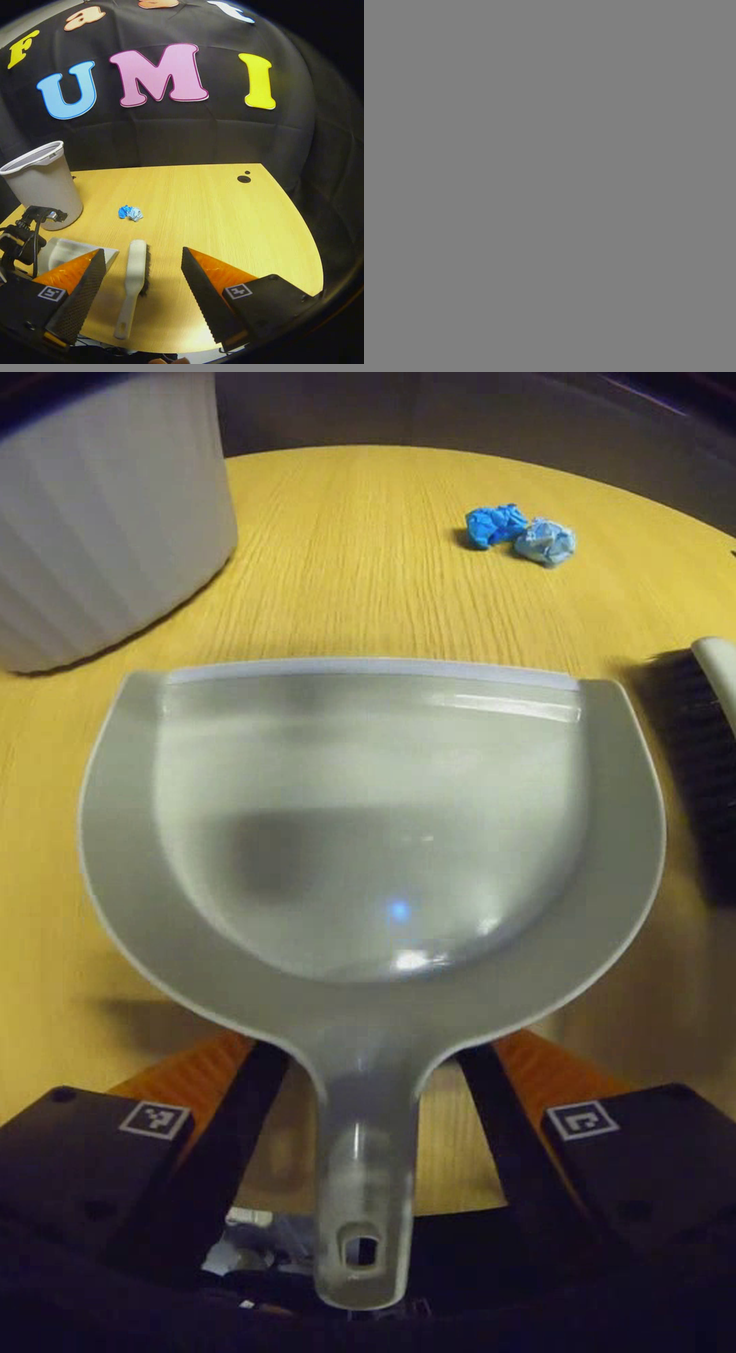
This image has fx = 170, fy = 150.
(1) Compute the depth of the point at (262, 213) in camera coordinates. (Unit: inches)
Solution: 16.9
(2) Compute the depth of the point at (82, 291) in camera coordinates. (Unit: inches)
Solution: 2.5
(3) Compute the depth of the broom at (132, 283) in camera coordinates. (Unit: inches)
Solution: 8.4
(4) Compute the depth of the point at (20, 113) in camera coordinates. (Unit: inches)
Solution: 17.4
(5) Compute the depth of the point at (8, 157) in camera coordinates. (Unit: inches)
Solution: 19.2
(6) Compute the depth of the point at (162, 168) in camera coordinates. (Unit: inches)
Solution: 27.5
(7) Camera distance of the point at (174, 87), in inches?
Solution: 19.7
